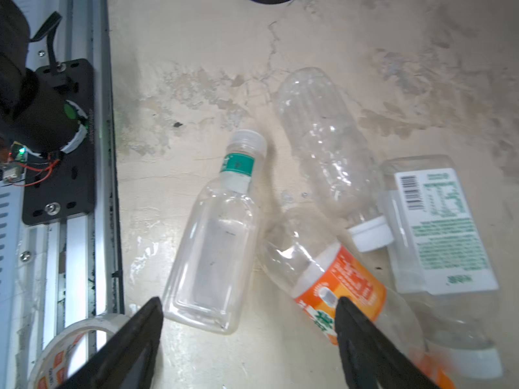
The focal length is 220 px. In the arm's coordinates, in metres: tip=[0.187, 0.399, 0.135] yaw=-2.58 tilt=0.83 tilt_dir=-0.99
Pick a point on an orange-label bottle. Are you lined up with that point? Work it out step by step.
Orange-label bottle: pixel (343, 283)
Spot straight below the gripper: (249, 297)
Offset right in the image ≈ 0.064 m
Offset up in the image ≈ 0.012 m
Image right, in the arm's axes = (cos(yaw), sin(yaw)) = (cos(-2.58), sin(-2.58)) = (-0.846, -0.533)
Image up, in the arm's axes = (-sin(yaw), cos(yaw)) = (0.533, -0.846)
Move = offset right × image right + offset up × image up = 0.064 × (-0.846, -0.533) + 0.012 × (0.533, -0.846) = (-0.048, -0.044) m
New position = tip + move = (0.187, 0.399) + (-0.048, -0.044) = (0.139, 0.355) m
Distance to move = √((-0.048)² + (-0.044)²) = 0.065 m
Lined up (within 0.02 m)? 0.065 ≥ 0.02, so no
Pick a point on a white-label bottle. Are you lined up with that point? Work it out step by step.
White-label bottle: pixel (440, 232)
Spot straight below the gripper: (249, 297)
Offset right in the image ≈ 0.154 m
Offset up in the image ≈ 0.046 m
Image right, in the arm's axes = (cos(yaw), sin(yaw)) = (cos(-2.58), sin(-2.58)) = (-0.846, -0.533)
Image up, in the arm's axes = (-sin(yaw), cos(yaw)) = (0.533, -0.846)
Move = offset right × image right + offset up × image up = 0.154 × (-0.846, -0.533) + 0.046 × (0.533, -0.846) = (-0.106, -0.121) m
New position = tip + move = (0.187, 0.399) + (-0.106, -0.121) = (0.081, 0.278) m
Distance to move = √((-0.106)² + (-0.121)²) = 0.161 m
Lined up (within 0.02 m)? 0.161 ≥ 0.02, so no
